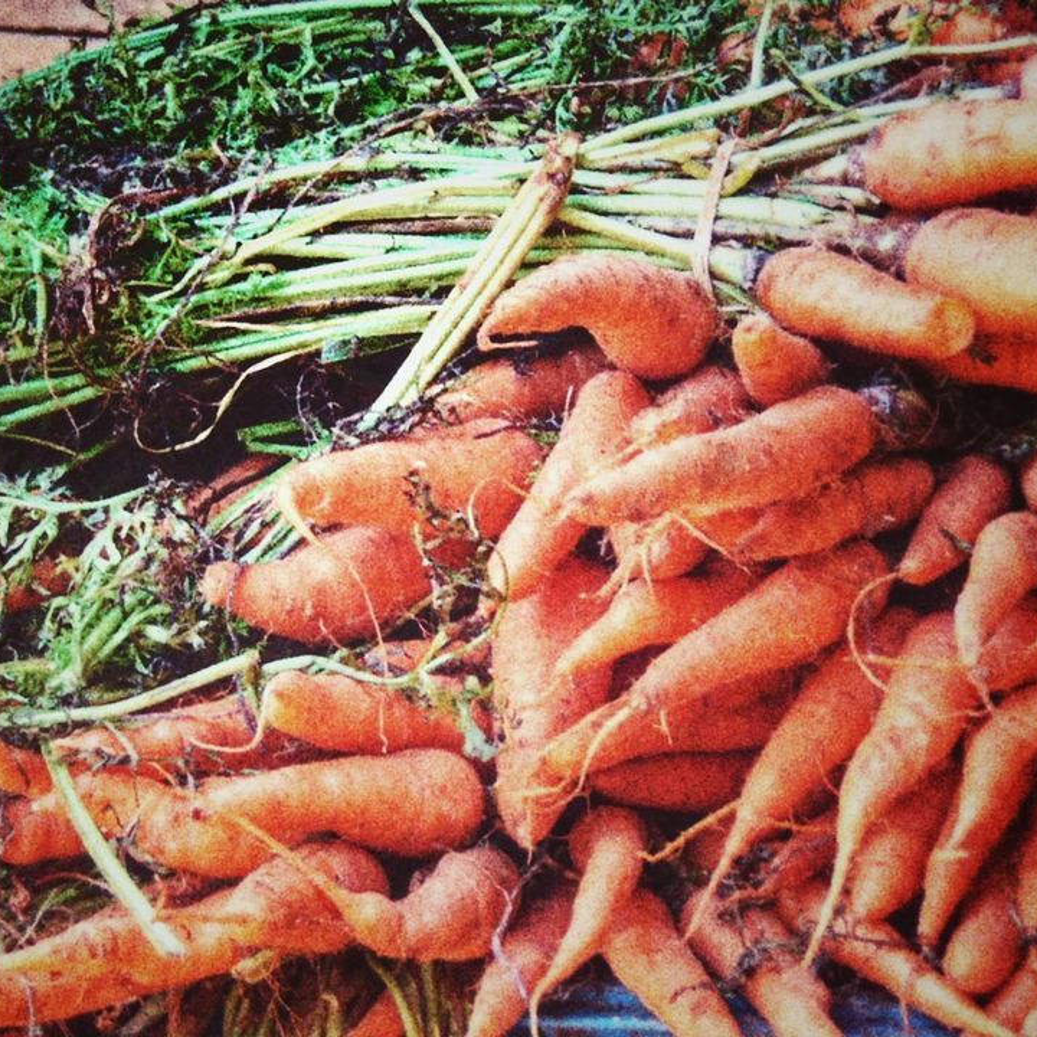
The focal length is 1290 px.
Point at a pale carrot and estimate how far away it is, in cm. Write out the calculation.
Location: (862, 306)
Opposite edges: (759, 275), (971, 339)
Apparent size = sqrt((971 - 759)**2 + (339 - 275)**2) = 221 px
Physical size ~ 7.4 cm
Distance = focal length * physical size / apparent size = 1290 * 7.4 / 221 = 43.2 cm
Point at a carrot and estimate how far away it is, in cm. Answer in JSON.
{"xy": [141, 965], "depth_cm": 43.9}
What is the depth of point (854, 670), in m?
0.46
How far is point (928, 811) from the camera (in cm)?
44.8
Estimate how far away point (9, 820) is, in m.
0.47
